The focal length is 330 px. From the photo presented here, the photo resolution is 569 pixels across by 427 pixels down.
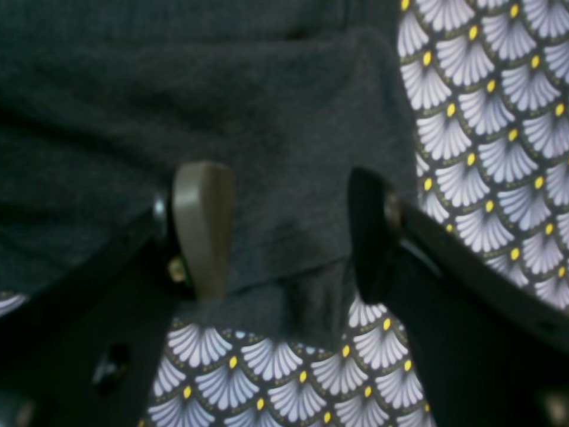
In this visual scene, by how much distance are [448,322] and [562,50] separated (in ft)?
0.62

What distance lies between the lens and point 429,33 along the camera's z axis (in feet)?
0.52

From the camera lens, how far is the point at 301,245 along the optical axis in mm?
159

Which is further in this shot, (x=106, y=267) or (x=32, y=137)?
(x=32, y=137)

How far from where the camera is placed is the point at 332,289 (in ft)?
0.54

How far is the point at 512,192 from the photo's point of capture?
0.574 feet

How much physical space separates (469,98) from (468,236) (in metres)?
0.07

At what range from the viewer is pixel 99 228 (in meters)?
0.14

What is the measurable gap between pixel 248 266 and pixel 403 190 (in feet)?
0.29

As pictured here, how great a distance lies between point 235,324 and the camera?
0.530ft

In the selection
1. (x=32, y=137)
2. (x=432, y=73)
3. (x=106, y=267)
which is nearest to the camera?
(x=106, y=267)

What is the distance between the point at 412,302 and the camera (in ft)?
0.26

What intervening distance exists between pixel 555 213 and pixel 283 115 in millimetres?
162

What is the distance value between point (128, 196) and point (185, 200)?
83 millimetres

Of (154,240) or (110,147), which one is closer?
(154,240)

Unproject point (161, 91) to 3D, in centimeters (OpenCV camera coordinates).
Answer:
(-5.4, -5.4, 14.4)

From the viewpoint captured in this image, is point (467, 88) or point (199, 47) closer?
point (199, 47)

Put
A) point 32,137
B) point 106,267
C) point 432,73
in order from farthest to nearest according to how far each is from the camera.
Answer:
point 432,73 > point 32,137 > point 106,267

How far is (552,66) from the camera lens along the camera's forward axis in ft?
0.56

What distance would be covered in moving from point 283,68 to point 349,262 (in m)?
0.10

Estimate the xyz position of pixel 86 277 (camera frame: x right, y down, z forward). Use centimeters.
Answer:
(-4.0, 1.3, 6.5)

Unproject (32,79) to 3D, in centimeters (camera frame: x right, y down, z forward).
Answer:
(-10.5, -5.6, 13.6)

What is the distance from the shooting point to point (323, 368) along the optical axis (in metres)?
0.17
